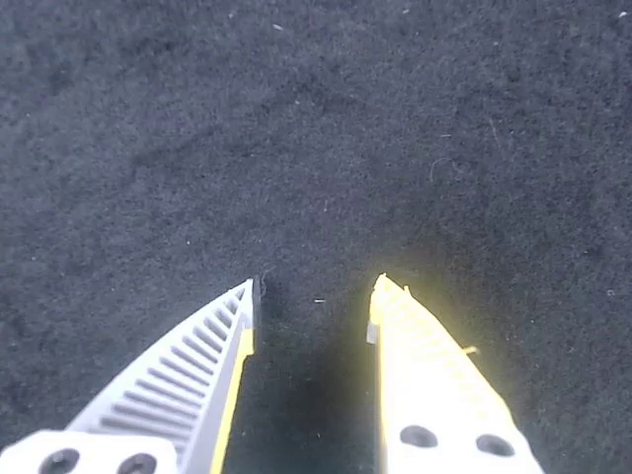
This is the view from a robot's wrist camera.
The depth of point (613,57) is 130 mm.
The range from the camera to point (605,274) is 140 mm.
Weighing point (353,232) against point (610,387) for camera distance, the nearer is point (353,232).
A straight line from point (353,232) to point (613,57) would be 92 mm long.
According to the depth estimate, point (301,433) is 130 mm from the camera.
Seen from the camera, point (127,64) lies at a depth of 110 mm.
